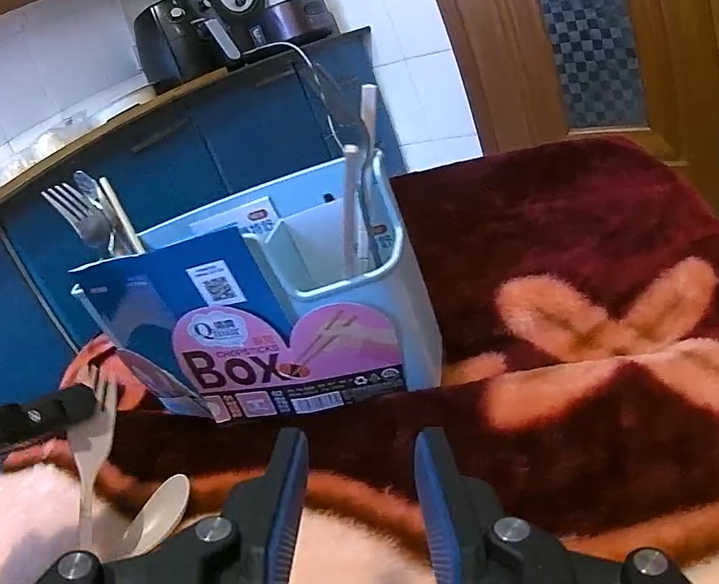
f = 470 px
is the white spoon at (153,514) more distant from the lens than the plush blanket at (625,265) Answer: Nope
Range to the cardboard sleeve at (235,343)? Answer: Approximately 22.2 cm
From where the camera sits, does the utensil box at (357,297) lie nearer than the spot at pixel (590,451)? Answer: Nope
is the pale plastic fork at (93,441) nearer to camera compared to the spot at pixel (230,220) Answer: Yep
